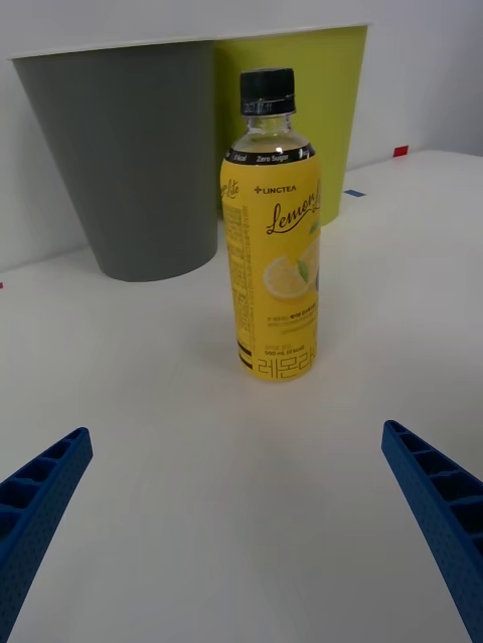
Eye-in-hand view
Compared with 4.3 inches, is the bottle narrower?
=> yes
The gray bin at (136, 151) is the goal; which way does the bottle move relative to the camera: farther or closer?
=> farther
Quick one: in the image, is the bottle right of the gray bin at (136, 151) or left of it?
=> right
